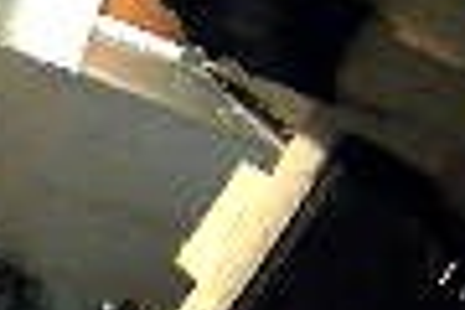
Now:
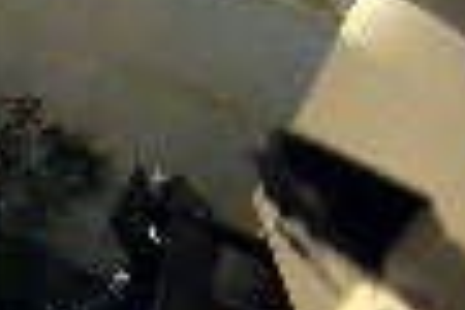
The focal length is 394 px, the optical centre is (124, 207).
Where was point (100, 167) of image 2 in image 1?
[30, 288]
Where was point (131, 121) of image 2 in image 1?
[58, 240]
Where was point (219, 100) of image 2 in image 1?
[145, 213]
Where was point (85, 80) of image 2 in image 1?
[12, 200]
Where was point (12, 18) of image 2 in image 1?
out of view
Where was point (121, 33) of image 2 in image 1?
[47, 154]
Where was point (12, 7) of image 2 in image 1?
out of view
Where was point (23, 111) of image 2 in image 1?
out of view
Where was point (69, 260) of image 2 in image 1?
out of view
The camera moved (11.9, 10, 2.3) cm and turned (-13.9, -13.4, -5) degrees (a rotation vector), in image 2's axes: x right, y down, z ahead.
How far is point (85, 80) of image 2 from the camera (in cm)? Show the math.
In image 1: (12, 200)
Lens distortion: small
Corrected for the turn = (12, 200) rotated by (13.9, 13.4, 5) degrees = (110, 98)
Disparity in x = 110 - 85 = 25 px
Pixels from centre = 110 - 124 = -14 px
Depth = (focal length * move right - pixels from centre * move ahead) / disparity = (394 * 11.9 - (-14) * 2.3) / 25 = (4688.6 - (-32.2)) / 25 = 4720.8 / 25 = 188.8 cm
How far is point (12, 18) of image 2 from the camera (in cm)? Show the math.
In image 1: out of view, so can't triangulate
Depth by eye: about 182.5 cm
